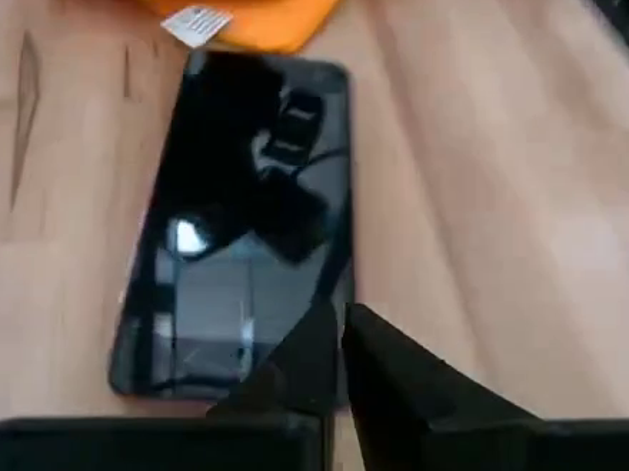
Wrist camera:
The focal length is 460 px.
The depth of pixel <82, 334> is 12.8 cm.
The depth of pixel <410, 92> is 19.9 cm.
The depth of pixel <90, 336> is 12.8 cm.
The depth of pixel <293, 384> is 6.5 cm.
